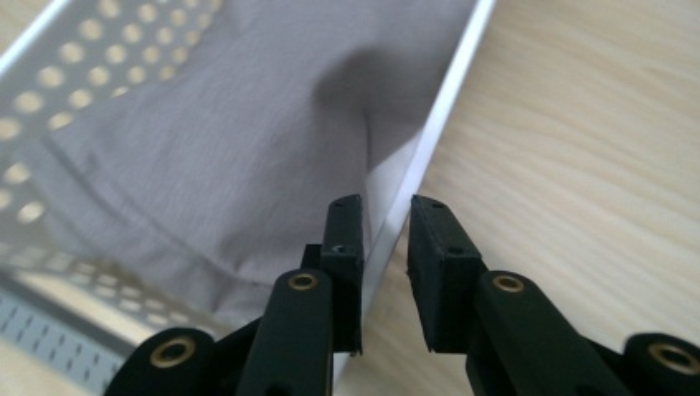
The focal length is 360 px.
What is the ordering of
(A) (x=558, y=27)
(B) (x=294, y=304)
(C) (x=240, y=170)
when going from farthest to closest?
(A) (x=558, y=27)
(C) (x=240, y=170)
(B) (x=294, y=304)

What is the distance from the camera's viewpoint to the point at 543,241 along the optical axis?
0.173 metres

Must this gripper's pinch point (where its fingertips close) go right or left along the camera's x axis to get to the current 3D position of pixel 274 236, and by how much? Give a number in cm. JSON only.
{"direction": "left", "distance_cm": 4.6}

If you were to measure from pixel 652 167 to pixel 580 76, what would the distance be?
0.062 meters

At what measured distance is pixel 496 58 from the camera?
0.211 meters

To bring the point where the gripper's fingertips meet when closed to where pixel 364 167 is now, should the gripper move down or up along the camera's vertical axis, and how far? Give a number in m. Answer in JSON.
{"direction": "up", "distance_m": 0.023}

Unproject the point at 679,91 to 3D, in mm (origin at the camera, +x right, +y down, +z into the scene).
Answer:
(178, -57, 193)

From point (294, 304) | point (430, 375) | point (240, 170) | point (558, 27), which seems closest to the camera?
point (294, 304)

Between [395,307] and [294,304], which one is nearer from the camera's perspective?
[294,304]

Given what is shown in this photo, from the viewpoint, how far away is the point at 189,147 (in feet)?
0.612

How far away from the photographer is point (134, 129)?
190mm

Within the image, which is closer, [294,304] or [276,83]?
[294,304]

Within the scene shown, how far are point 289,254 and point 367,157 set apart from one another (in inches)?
2.58

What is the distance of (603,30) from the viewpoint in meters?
0.211

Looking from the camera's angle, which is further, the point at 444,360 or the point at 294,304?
the point at 444,360

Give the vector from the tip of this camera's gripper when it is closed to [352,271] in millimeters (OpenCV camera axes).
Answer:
(-8, 9, -39)

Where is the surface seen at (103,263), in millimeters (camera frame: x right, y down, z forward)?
(-122, 33, 177)

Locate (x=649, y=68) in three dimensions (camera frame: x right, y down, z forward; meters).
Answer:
(0.168, -0.072, 0.199)

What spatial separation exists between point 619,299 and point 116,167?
0.825 feet

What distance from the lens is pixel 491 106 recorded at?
7.89 inches

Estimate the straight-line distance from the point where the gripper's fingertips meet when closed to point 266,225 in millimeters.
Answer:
82

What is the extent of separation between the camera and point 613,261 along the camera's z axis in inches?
6.59

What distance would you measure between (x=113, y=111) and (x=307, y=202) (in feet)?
0.385

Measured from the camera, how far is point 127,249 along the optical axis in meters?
0.175

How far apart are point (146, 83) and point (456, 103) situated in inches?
6.90

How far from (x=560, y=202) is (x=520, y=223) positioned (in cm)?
2.3

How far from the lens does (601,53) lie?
205mm
